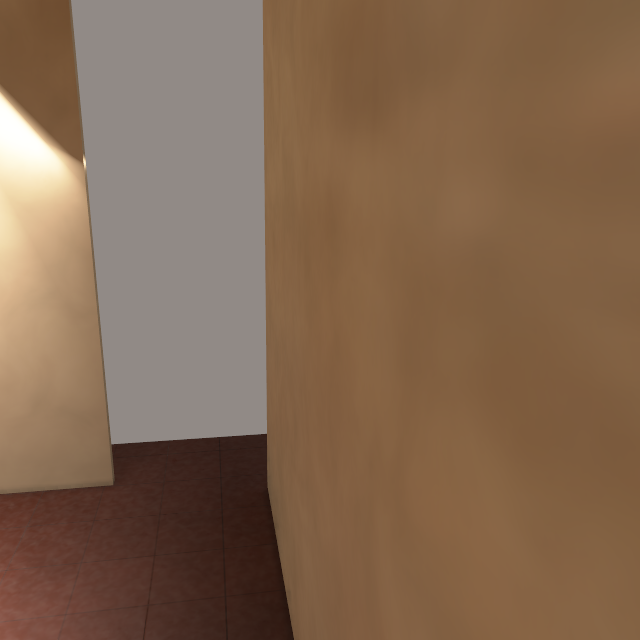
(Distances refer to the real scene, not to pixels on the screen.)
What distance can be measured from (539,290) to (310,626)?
1866 mm

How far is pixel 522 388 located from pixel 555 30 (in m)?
0.32

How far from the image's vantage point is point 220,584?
285.9cm

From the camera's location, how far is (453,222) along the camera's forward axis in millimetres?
721

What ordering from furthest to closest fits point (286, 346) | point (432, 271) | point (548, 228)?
point (286, 346), point (432, 271), point (548, 228)

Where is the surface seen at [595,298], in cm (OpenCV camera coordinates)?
(21.1, -1.6, 45.8)

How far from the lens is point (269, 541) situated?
3.17m

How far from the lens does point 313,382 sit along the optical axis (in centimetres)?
180.2

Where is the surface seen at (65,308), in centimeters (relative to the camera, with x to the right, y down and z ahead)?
(-141.1, -6.4, 332.5)

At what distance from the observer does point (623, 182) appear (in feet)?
1.39

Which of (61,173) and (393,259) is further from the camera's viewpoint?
(61,173)

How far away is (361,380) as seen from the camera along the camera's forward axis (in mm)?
1206

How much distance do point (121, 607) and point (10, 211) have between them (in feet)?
6.71

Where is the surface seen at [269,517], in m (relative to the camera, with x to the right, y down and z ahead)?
(-0.284, 1.113, 3.377)

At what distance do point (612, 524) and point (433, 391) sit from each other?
0.37m

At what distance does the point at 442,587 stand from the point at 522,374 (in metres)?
0.38

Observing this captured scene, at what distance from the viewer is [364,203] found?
113.3cm

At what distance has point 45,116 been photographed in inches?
119.76

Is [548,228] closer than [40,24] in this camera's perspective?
Yes

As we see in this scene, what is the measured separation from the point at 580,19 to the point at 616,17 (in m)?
0.04

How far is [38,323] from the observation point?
332.2 centimetres

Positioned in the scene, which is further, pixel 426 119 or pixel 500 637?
pixel 426 119

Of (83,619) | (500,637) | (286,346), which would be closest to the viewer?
(500,637)
